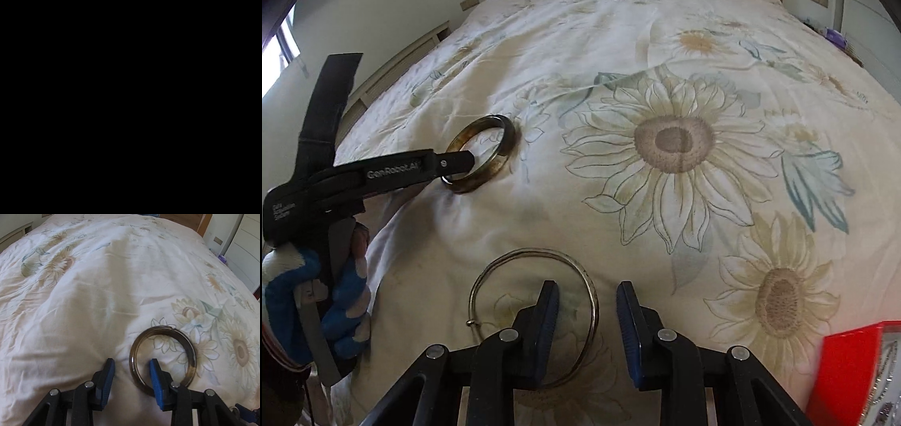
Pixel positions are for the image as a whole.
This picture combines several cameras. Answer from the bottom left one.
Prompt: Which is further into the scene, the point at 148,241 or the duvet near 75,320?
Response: The point at 148,241 is more distant.

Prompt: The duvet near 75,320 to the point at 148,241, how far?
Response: Best guess: 14.1in.

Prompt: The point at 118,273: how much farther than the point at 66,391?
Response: By about 3.8in.

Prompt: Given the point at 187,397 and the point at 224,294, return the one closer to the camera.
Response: The point at 187,397 is closer.

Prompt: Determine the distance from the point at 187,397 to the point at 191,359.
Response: About 2.6in apart.

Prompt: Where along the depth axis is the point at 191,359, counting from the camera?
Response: Depth: 4.5in.

